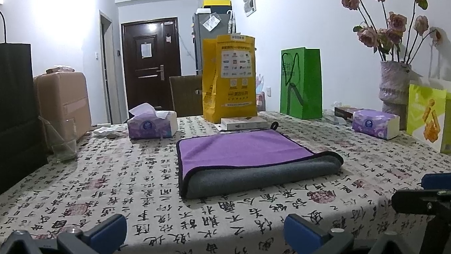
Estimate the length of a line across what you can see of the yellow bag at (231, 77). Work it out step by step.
True size ~ 19.3 cm
Endpoints: (202, 79), (255, 77)
Size in pixels = sqrt((255 - 202)**2 + (79 - 77)**2) = 53 px
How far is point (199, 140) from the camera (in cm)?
64.6
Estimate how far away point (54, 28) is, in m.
2.425
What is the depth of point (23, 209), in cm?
33.5
